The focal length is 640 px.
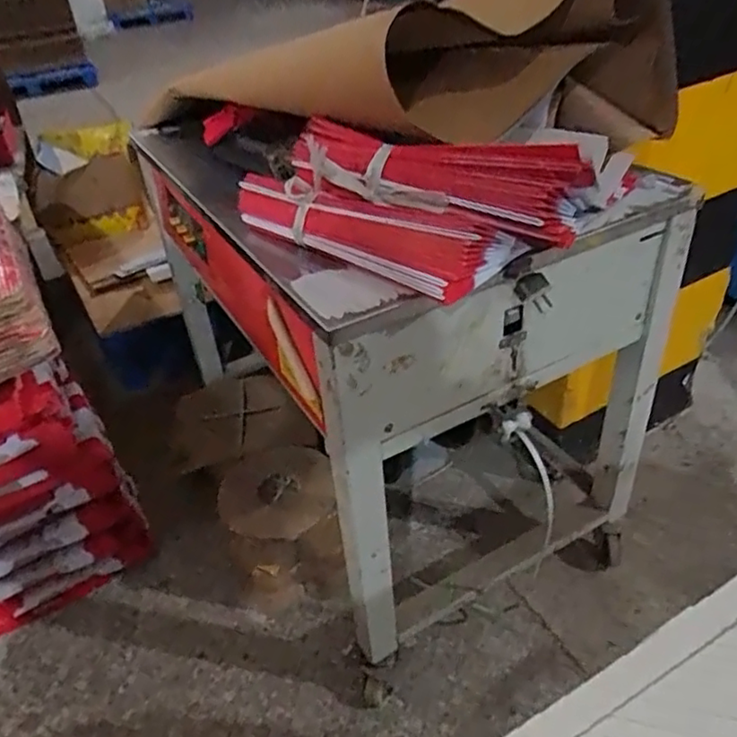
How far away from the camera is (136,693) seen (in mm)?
1154

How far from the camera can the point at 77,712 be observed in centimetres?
113.1

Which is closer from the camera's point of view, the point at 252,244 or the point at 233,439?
the point at 252,244

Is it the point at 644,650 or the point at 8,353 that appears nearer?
the point at 644,650

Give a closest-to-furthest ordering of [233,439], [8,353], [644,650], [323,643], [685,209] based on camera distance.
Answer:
1. [644,650]
2. [685,209]
3. [8,353]
4. [323,643]
5. [233,439]

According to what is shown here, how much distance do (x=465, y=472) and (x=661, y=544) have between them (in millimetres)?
426

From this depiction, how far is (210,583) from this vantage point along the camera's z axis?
4.291ft

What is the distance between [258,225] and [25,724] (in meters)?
0.957

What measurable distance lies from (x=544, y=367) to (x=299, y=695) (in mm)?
716

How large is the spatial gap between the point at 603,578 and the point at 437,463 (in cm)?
42.1

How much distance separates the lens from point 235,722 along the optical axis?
1094 mm

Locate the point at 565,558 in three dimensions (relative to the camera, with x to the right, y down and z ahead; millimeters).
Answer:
(391, 377, 1281)

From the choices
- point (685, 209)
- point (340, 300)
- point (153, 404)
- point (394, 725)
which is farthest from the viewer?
point (153, 404)

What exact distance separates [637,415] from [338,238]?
60.5cm

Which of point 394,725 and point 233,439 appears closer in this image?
point 394,725

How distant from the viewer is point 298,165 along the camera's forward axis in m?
0.823

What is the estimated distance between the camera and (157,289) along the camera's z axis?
1839 millimetres

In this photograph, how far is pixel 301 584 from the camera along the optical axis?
1.266 meters

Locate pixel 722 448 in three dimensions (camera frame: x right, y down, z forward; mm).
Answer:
(824, 187, 1500)

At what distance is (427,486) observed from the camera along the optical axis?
4.851 feet

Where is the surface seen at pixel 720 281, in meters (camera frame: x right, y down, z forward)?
(0.693, -0.170, 1.268)

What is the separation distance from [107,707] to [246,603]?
0.950 ft

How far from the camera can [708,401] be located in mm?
1581
